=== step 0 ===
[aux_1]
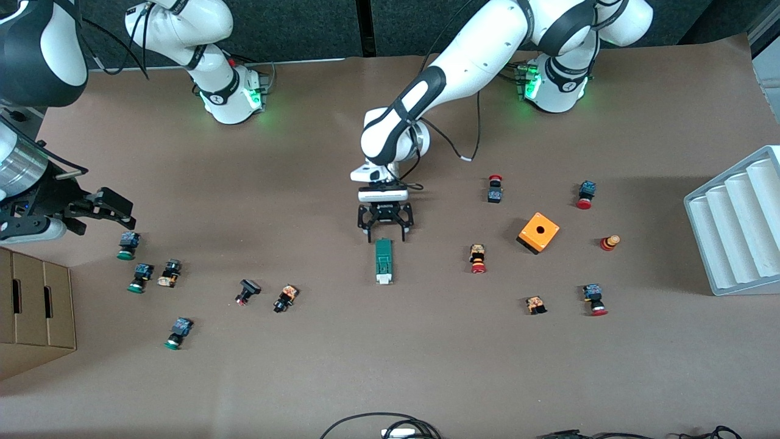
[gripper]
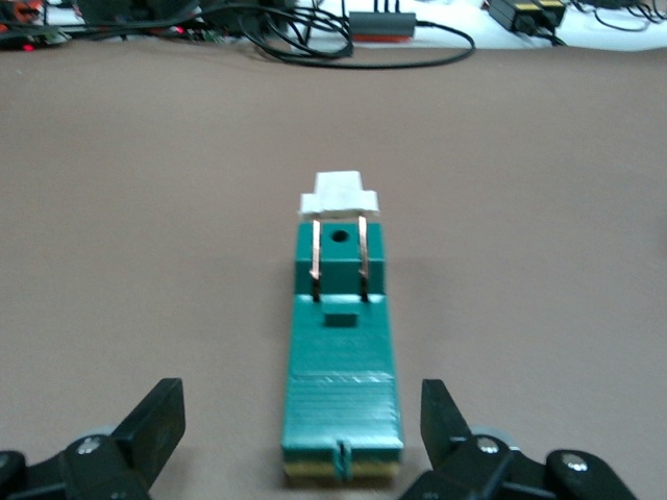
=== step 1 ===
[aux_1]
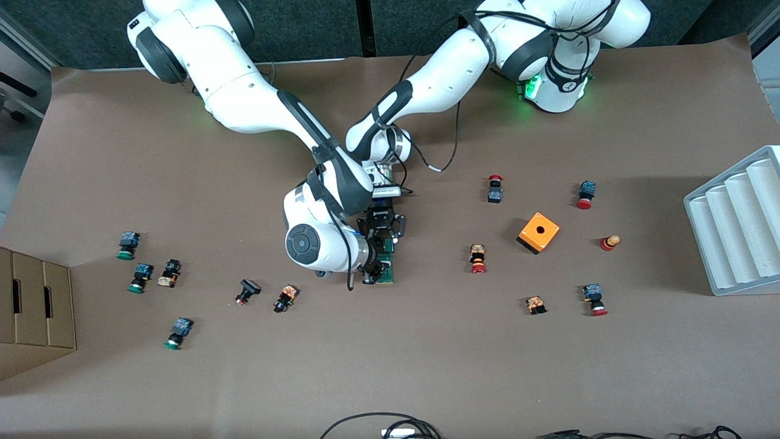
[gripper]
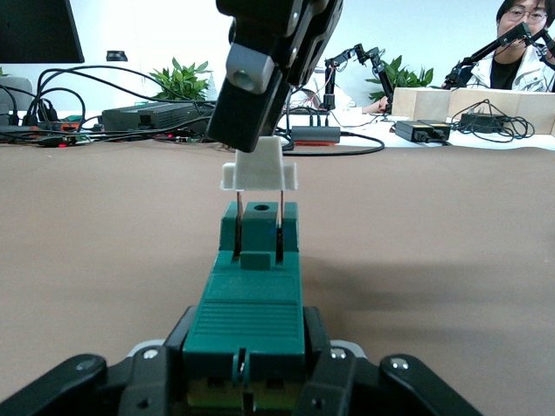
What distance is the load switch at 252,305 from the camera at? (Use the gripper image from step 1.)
I'd say 14.2 cm.

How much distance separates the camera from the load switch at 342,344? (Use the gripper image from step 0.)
I'd say 17.0 cm.

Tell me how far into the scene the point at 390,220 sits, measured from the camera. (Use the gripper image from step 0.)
That's 27.8 cm.

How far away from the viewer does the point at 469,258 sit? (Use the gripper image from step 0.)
It's 25.1 cm away.

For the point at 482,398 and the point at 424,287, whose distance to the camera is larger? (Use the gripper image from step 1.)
The point at 424,287 is further.

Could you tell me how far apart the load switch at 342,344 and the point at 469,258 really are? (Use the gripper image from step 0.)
Around 11.9 cm, point to point.

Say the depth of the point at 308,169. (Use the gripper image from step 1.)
The depth is 46.5 cm.

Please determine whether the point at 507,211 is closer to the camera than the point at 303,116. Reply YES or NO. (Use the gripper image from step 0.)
YES

